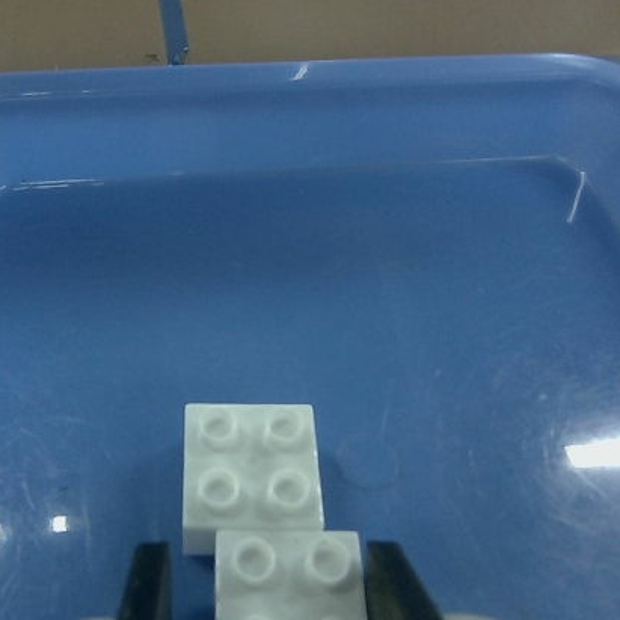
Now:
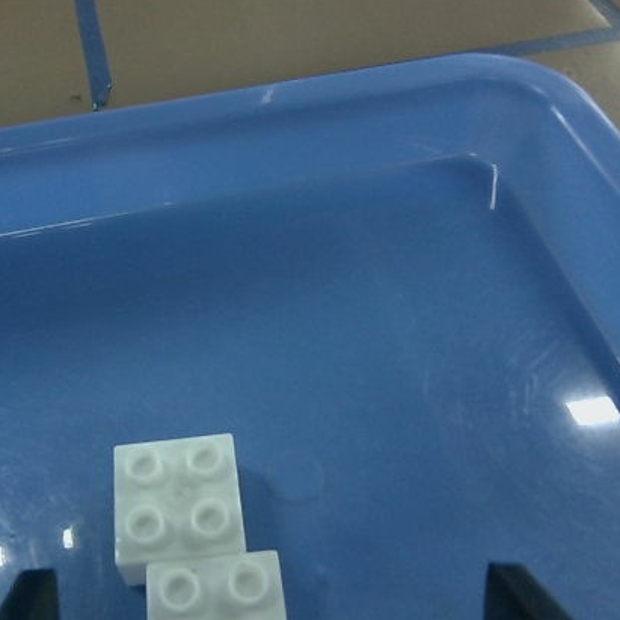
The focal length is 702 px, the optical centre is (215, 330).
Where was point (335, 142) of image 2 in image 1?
[424, 128]
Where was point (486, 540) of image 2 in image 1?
[567, 549]
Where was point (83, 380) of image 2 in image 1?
[147, 338]
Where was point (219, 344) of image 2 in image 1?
[291, 318]
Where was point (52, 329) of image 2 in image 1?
[116, 282]
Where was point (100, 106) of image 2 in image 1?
[176, 64]
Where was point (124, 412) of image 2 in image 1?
[188, 375]
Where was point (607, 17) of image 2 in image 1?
out of view
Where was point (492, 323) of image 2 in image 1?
[577, 329]
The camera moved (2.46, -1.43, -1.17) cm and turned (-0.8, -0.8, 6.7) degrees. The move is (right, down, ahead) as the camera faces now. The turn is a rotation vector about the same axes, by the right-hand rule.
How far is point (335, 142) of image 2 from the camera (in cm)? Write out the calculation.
In image 1: (424, 128)
Lens distortion: small
Corrected for the turn = (424, 128) rotated by (0.8, 0.8, -6.7) degrees = (410, 93)
Parallax in x = 410 - 335 = 75 px
Pixels from centre = 410 - 215 = 195 px
Depth = (focal length × move right - pixels from centre × move ahead) / parallax = (702 × 2.46 - 195 × (-1.17)) / 75 = (1726.92 - (-228.15)) / 75 = 1955.07 / 75 = 26.1 cm
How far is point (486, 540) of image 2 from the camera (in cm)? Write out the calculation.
In image 1: (567, 549)
Lens distortion: small
Corrected for the turn = (567, 549) rotated by (0.8, 0.8, -6.7) degrees = (601, 497)
Parallax in x = 601 - 486 = 115 px
Pixels from centre = 601 - 215 = 386 px
Depth = (focal length × move right - pixels from centre × move ahead) / parallax = (702 × 2.46 - 386 × (-1.17)) / 115 = (1726.92 - (-451.62)) / 115 = 2178.54 / 115 = 18.9 cm
